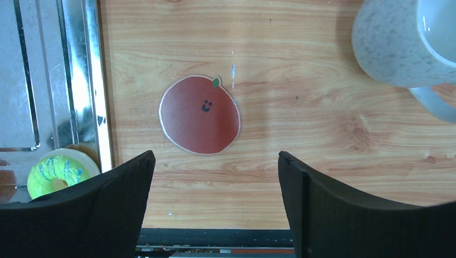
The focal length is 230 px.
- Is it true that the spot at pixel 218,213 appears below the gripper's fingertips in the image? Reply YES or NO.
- YES.
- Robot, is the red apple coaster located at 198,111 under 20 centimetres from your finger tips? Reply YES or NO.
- YES
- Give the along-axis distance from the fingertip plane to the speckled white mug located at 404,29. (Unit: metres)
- 0.068 metres or so.
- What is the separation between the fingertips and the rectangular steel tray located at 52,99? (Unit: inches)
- Around 8.3 inches, I'd say.
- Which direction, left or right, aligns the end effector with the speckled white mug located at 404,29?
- From what I can see, right.
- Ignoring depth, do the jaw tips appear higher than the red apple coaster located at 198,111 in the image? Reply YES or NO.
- NO.
